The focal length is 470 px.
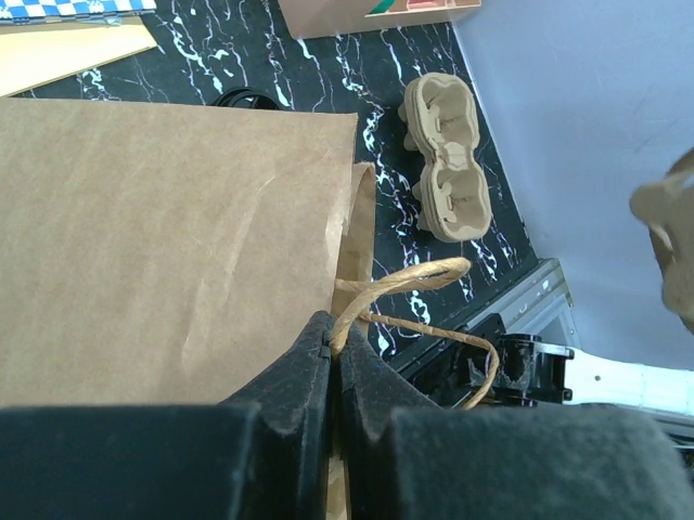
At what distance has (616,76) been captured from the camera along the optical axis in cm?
62.6

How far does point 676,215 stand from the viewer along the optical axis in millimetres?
179

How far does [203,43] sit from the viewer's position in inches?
19.00

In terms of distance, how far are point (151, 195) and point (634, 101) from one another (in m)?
0.66

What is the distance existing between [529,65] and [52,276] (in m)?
0.72

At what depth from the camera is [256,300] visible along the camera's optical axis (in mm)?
172

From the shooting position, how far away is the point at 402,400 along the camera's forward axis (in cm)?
7.9

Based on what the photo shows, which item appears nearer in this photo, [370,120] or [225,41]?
[225,41]

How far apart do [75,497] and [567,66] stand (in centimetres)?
77.5

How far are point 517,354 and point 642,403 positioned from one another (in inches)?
5.48

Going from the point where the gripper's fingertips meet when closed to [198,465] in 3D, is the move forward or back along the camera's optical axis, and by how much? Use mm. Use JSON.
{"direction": "back", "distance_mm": 119}

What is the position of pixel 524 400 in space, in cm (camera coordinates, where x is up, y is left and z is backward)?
(-15.7, -19.8, -52.2)

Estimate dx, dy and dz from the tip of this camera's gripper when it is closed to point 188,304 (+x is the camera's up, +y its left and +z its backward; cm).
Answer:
(0.2, 5.6, -2.7)

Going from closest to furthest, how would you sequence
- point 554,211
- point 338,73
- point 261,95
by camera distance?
point 261,95 < point 338,73 < point 554,211

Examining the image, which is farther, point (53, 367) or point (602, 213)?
point (602, 213)

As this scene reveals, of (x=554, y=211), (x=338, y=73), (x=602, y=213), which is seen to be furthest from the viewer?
(x=554, y=211)

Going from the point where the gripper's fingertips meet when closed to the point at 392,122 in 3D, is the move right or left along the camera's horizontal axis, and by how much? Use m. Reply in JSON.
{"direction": "right", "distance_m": 0.064}

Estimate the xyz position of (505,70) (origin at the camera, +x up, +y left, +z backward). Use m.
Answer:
(0.296, -0.249, -0.736)

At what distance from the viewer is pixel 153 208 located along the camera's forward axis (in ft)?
0.62

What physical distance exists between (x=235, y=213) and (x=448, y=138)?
514 mm

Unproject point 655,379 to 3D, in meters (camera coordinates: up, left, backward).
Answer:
(-0.133, -0.342, -0.517)

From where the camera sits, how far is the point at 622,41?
60.5 cm

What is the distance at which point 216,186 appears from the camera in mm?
189

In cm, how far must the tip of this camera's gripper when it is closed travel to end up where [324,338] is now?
3.4

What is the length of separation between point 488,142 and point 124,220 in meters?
0.66

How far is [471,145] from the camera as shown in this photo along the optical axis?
62.0 cm

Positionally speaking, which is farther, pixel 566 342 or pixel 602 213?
pixel 566 342
